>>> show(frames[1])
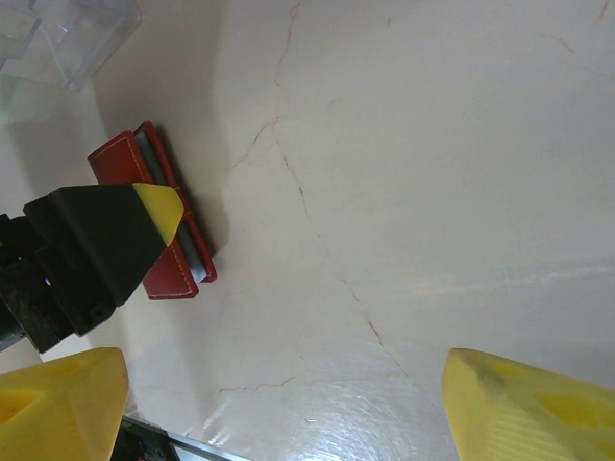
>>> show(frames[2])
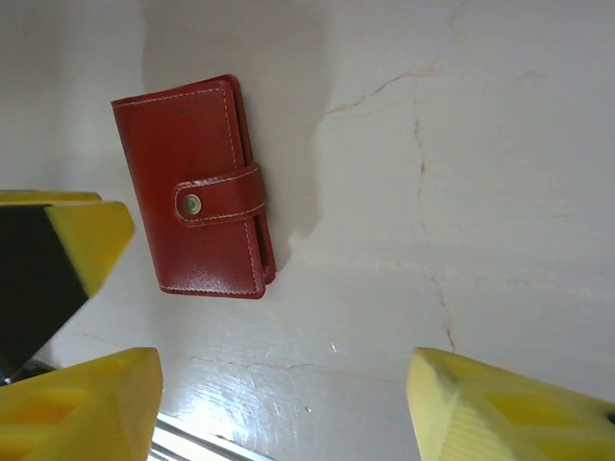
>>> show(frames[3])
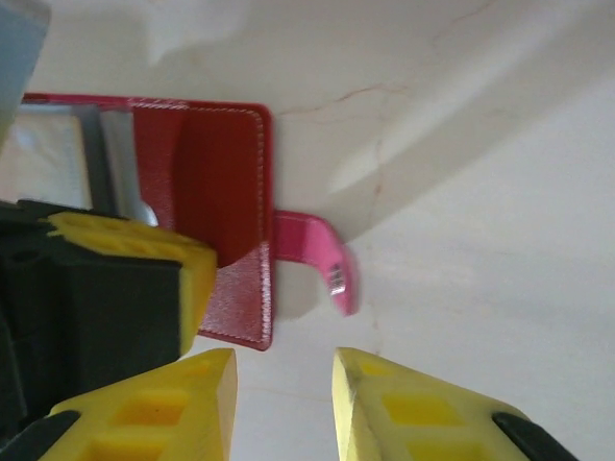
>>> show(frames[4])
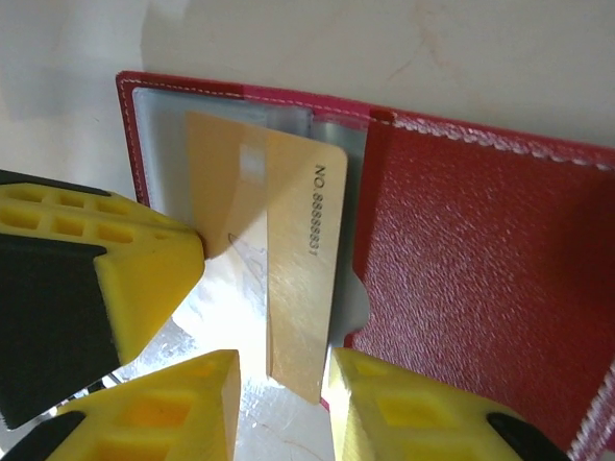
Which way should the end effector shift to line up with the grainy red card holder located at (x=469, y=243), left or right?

right

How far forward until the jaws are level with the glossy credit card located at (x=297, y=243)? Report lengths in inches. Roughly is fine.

1

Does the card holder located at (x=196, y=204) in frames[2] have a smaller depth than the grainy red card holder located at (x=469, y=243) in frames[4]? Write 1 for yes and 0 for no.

0

